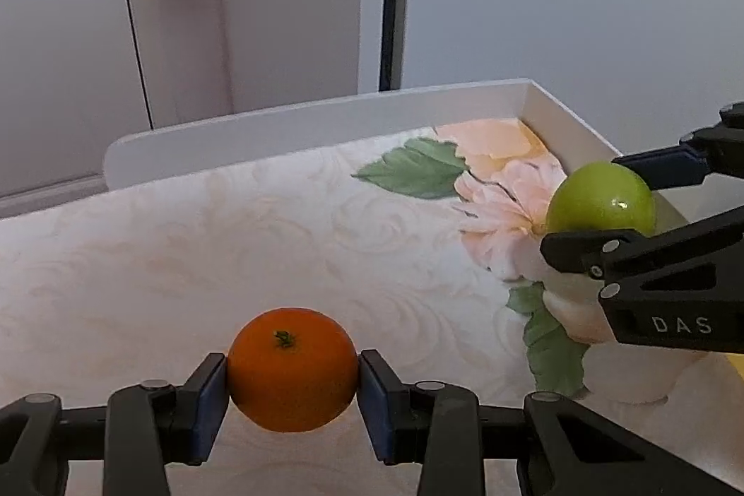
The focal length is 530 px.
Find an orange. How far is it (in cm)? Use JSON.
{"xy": [292, 362], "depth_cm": 13.2}
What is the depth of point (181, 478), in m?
0.172
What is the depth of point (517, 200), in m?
0.282
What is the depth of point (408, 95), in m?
0.301
